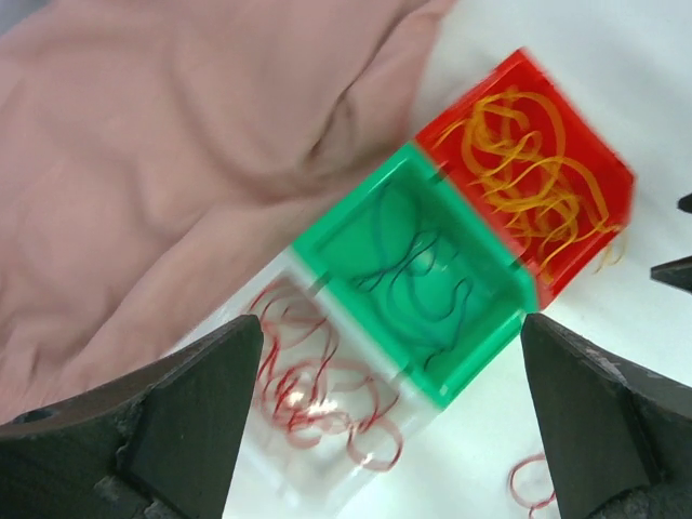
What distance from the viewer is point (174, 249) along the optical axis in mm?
357

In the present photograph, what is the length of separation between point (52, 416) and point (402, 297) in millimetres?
346

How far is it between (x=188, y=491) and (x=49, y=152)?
14.94 inches

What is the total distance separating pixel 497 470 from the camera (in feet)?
1.34

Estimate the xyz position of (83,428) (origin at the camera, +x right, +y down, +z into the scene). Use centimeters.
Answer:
(-3.6, 2.3, 6.8)

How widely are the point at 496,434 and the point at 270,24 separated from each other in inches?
16.30

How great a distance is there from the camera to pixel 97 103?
1.282 feet

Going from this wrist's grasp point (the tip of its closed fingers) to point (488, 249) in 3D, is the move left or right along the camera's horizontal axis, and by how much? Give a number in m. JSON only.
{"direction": "right", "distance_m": 0.095}

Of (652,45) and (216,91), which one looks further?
(652,45)

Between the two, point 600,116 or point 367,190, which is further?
point 600,116

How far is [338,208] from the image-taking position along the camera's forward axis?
0.34 meters

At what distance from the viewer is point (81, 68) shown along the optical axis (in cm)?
38.7

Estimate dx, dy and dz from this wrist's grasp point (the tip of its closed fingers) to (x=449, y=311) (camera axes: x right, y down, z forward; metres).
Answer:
(0.078, 0.028, 0.262)

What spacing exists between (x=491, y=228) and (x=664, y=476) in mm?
293

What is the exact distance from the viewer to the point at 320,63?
0.40m

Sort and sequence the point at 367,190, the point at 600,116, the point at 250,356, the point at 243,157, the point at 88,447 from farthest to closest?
the point at 600,116 → the point at 243,157 → the point at 367,190 → the point at 250,356 → the point at 88,447

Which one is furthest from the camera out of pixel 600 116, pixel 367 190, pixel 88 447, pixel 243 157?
pixel 600 116

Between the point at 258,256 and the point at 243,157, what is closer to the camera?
the point at 258,256

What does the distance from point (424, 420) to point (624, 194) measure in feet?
0.82

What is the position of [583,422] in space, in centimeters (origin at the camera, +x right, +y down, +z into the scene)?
(5.1, 3.5, 9.5)

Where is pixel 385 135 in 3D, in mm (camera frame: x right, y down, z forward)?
(35, -108, 406)

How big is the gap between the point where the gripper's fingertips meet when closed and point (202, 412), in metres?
0.06

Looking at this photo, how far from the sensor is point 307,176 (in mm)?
400

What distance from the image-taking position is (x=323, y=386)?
0.41 meters

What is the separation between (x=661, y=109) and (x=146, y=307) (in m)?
0.50

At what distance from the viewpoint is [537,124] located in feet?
1.23

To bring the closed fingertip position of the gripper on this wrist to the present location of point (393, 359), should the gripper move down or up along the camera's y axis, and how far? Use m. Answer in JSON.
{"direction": "down", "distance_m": 0.053}
